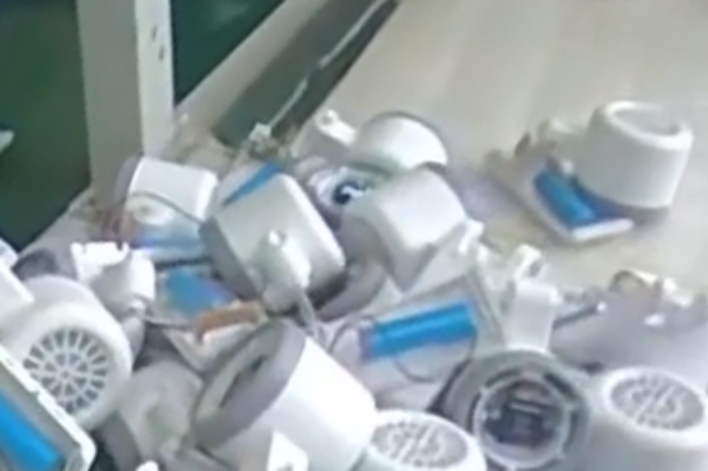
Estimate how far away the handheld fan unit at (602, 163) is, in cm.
76.2
